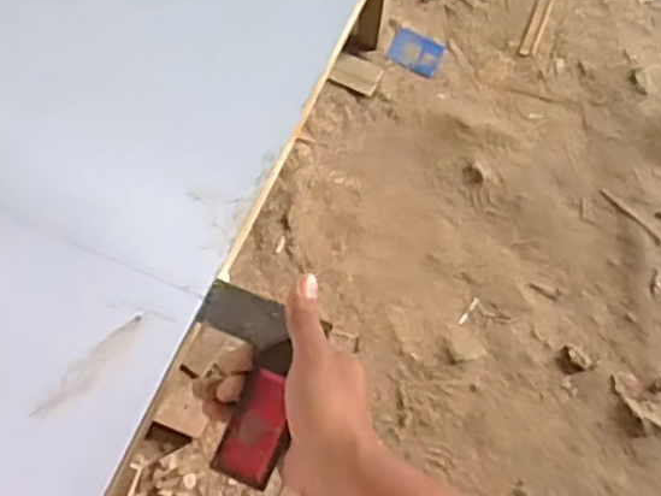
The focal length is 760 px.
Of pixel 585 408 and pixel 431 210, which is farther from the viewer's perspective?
pixel 431 210

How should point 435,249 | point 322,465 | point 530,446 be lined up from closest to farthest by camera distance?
point 322,465 → point 530,446 → point 435,249

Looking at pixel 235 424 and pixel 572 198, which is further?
pixel 572 198

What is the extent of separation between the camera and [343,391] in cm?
51.7

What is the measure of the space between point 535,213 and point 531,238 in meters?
0.06

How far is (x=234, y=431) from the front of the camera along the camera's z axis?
0.54 meters

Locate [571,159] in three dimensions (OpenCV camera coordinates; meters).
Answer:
(0.532, -0.196, 1.668)

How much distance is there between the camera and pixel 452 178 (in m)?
1.66

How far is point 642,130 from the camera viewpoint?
1.69 metres

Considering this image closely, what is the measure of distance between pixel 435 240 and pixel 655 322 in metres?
0.47

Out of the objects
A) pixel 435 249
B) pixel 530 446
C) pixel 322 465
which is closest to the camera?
pixel 322 465

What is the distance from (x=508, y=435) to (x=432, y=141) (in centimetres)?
63.8

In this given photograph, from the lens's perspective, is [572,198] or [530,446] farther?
[572,198]

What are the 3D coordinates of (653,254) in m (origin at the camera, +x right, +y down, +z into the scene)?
(0.669, 0.013, 1.576)

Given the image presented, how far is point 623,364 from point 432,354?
370 mm

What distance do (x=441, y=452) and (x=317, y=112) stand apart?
0.74 metres

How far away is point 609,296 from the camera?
1.55 metres

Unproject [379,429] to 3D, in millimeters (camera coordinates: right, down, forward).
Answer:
(96, 349, 1491)

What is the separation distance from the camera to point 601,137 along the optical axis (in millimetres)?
1683

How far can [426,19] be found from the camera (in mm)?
1765

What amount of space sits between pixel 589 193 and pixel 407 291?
464 mm

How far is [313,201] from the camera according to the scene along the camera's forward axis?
1.60 m

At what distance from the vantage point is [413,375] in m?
1.54
